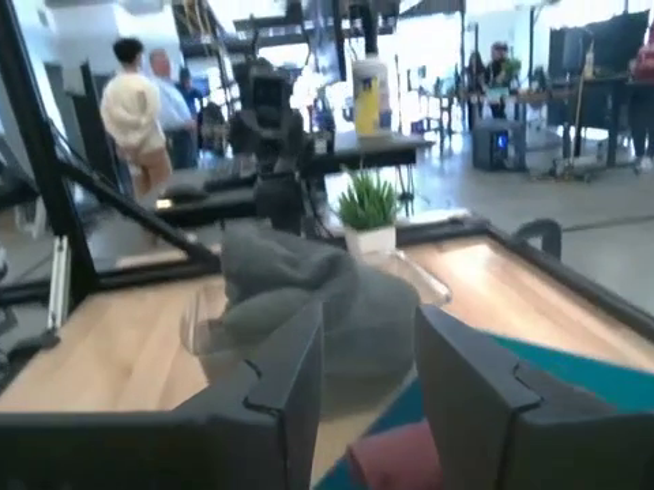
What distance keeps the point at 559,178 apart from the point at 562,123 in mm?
663

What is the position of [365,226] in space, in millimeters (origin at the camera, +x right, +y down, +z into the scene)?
(63, -29, 716)

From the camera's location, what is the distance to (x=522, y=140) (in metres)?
4.737

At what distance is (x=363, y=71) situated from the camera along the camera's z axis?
1200 mm

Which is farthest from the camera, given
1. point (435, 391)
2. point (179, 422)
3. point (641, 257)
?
point (641, 257)

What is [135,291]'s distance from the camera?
29.60 inches

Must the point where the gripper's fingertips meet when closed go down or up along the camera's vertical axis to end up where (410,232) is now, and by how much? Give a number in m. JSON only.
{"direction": "up", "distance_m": 0.043}

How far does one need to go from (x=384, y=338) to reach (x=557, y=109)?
511.9cm

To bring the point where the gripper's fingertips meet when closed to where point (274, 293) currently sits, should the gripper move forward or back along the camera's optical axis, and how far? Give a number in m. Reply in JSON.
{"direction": "forward", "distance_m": 0.266}

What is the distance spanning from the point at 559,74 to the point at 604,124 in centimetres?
68.4

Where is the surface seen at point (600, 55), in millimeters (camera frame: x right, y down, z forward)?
(2644, -1838, 4224)

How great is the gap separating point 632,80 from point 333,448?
4.928 meters

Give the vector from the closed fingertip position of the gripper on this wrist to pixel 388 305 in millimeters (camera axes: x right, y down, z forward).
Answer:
(47, 38, 304)

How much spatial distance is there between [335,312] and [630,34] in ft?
16.578

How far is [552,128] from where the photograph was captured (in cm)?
476.6

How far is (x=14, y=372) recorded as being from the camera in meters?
0.549

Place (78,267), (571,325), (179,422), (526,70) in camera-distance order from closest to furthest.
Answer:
(179,422) < (571,325) < (78,267) < (526,70)

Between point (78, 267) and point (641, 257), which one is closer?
point (78, 267)

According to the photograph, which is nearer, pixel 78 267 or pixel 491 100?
pixel 78 267

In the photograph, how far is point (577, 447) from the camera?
0.162 ft

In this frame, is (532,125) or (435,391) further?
(532,125)

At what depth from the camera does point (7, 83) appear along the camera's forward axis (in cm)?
62.7

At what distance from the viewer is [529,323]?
52.7cm

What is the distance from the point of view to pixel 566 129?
180.23 inches

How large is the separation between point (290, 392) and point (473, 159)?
211.61 inches

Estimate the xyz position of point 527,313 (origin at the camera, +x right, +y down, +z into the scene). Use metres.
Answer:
(0.251, 0.086, 0.548)

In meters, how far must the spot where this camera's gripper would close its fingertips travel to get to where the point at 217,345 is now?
0.277
